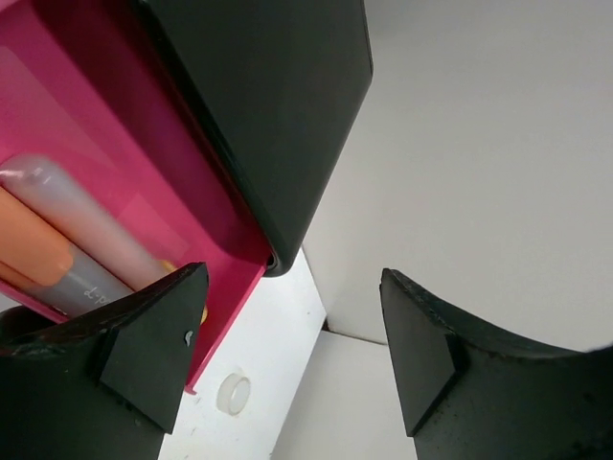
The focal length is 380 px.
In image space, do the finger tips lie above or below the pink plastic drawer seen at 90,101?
The finger tips appear below the pink plastic drawer seen at 90,101 in the picture.
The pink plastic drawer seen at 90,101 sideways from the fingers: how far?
It's 79mm left.
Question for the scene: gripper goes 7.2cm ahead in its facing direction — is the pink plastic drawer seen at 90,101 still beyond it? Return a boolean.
false
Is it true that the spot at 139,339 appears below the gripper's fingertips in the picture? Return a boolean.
True.
